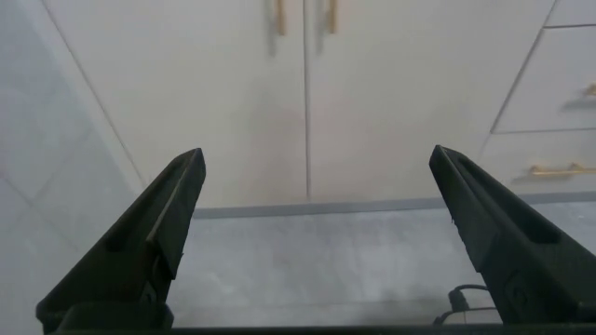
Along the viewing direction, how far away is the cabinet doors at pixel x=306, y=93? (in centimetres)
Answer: 57.1
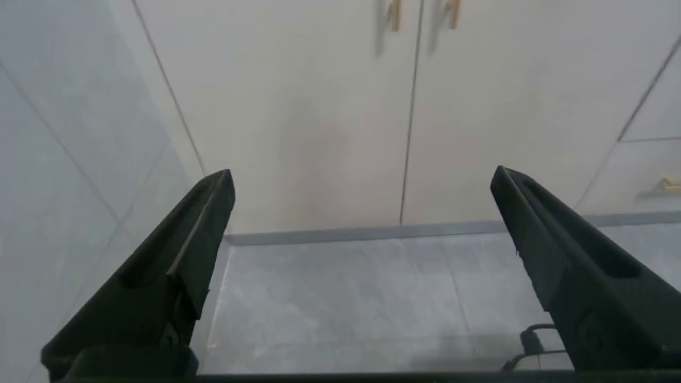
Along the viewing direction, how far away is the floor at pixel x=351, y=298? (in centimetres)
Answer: 79.6
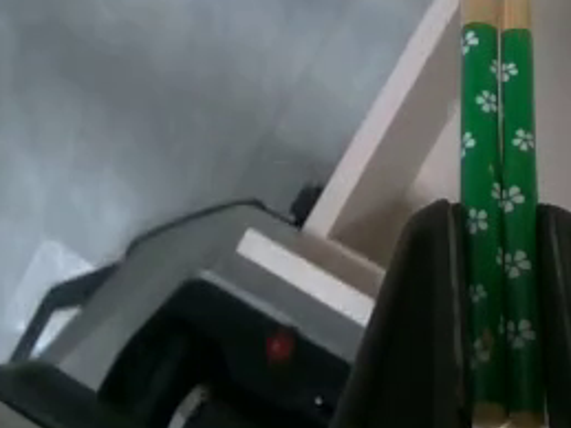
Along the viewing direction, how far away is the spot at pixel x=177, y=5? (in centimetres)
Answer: 114.4
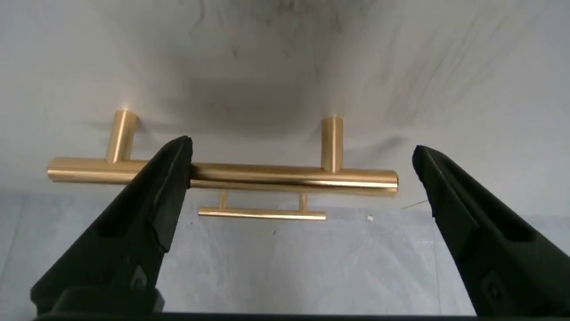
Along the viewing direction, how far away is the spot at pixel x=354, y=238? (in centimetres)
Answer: 51.4
